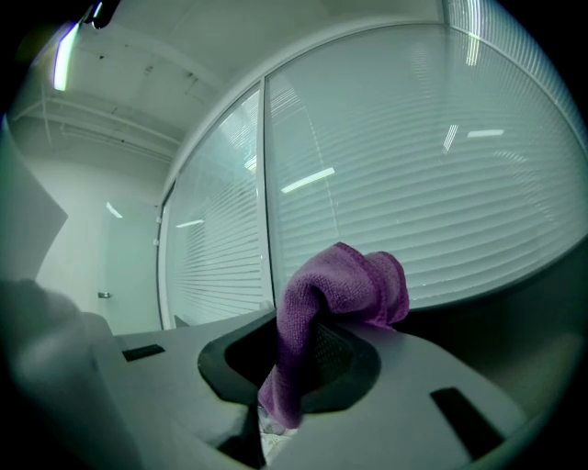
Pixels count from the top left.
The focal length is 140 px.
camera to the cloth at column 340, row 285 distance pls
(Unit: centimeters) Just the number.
7.5
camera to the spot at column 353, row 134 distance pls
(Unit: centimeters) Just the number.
25.7
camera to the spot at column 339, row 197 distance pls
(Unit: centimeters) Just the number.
26.2
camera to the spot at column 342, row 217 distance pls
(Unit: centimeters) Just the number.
25.5
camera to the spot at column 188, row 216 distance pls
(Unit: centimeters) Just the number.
72.0
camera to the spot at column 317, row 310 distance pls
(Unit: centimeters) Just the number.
8.2
